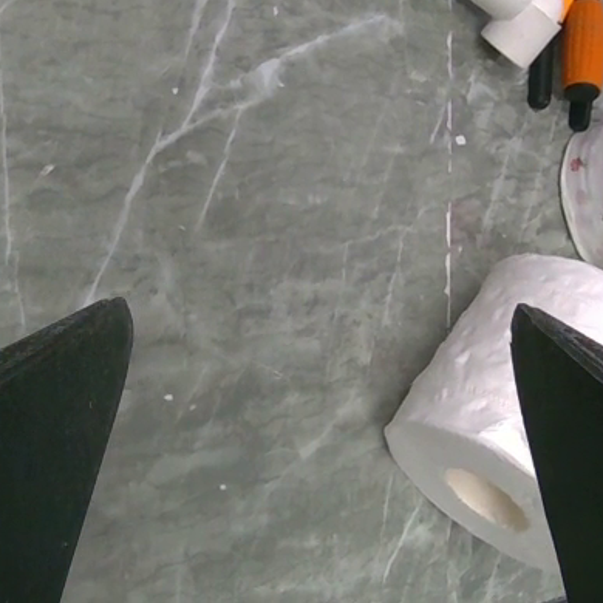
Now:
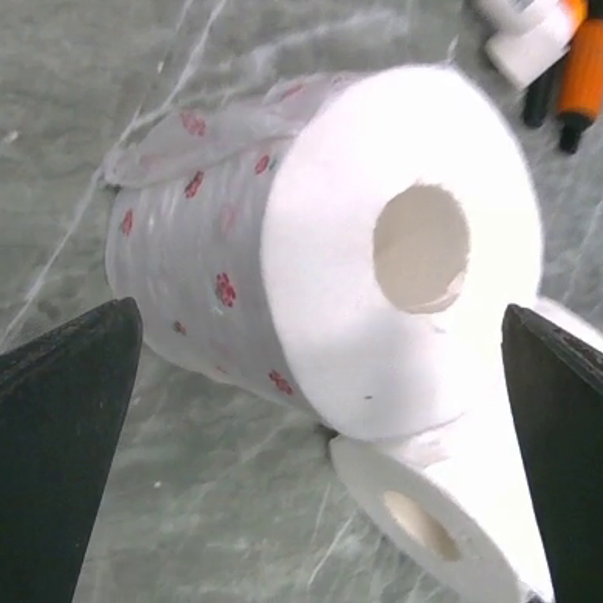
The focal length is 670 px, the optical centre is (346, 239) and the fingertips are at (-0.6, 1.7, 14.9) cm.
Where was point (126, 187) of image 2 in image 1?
[158, 205]
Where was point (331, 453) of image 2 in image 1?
[388, 441]
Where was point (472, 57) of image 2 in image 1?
[470, 48]
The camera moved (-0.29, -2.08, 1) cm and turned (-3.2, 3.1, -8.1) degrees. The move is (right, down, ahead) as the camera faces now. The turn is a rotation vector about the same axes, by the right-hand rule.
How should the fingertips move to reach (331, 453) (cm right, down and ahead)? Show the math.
Match in image 1: (388, 441)
Lens distortion: small
Without the rotation = (388, 441) rotated by (3.2, -3.1, 8.1) degrees = (326, 402)
Shift in y = 402 - 453 = -51 px
Pixels from centre = 402 - 239 = 163 px
Depth = (focal length * move down - pixels from centre * move ahead) / shift = (670 * (-2.08) - 163 * 1) / (-51) = (-1393.6 - 163) / (-51) = -1556.6 / (-51) = 30.5 cm
Right of the camera = (x - centre x) * depth / focal length = (331 - 346) * 30.5 / 670 = -0.7 cm
Down from the camera = (y - centre y) * depth / focal length = (453 - 239) * 30.5 / 670 = 9.7 cm
From the fingertips = (right, down, depth) - fingertips = (-0.7, 9.7, 30.5) - (-0.6, 1.7, 14.9) = (-0.1, 8.0, 15.6) cm
Between the fingers? no
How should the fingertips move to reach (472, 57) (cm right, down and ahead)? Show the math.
Match in image 1: (470, 48)
Lens distortion: small
Without the rotation = (470, 48) rotated by (3.2, -3.1, 8.1) degrees = (463, 26)
Shift in y = 26 - 57 = -31 px
Pixels from centre = 26 - 239 = -213 px
Depth = (focal length * move down - pixels from centre * move ahead) / shift = (670 * (-2.08) - (-213) * 1) / (-31) = (-1393.6 - (-213)) / (-31) = -1180.6 / (-31) = 38.1 cm
Right of the camera = (x - centre x) * depth / focal length = (472 - 346) * 38.1 / 670 = 7.2 cm
Down from the camera = (y - centre y) * depth / focal length = (57 - 239) * 38.1 / 670 = -10.3 cm
From the fingertips = (right, down, depth) - fingertips = (7.2, -10.3, 38.1) - (-0.6, 1.7, 14.9) = (7.8, -12.0, 23.2) cm
Between the fingers? no
